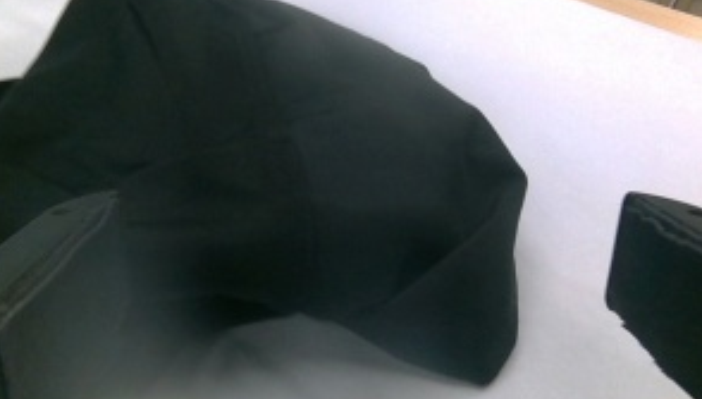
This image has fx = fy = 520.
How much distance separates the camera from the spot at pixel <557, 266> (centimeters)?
About 18.4 cm.
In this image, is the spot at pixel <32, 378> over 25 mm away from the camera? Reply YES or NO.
YES
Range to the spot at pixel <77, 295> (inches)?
I'd estimate 2.8 in.
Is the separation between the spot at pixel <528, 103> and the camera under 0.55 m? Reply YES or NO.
YES
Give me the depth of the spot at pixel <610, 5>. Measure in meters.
It's 0.406 m away.
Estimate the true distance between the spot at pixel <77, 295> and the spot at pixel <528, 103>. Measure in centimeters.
~23.1 cm
